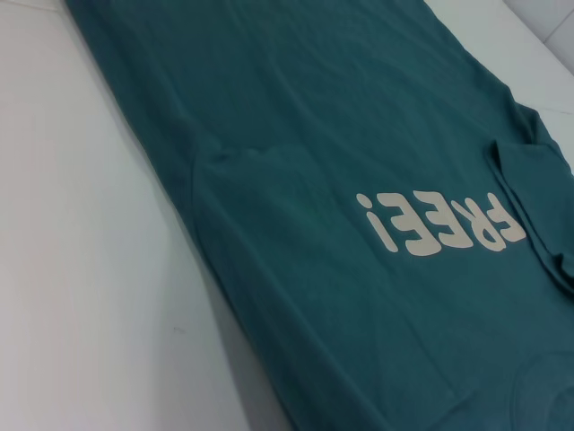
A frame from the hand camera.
depth reading for point column 134, row 170:
11.4 inches
point column 532, row 89 distance from viewpoint:
29.1 inches
closest between point column 268, row 30 and point column 466, row 47:
Point column 268, row 30
point column 228, row 198 depth:
11.7 inches
point column 301, row 387 z distance from camera:
9.4 inches
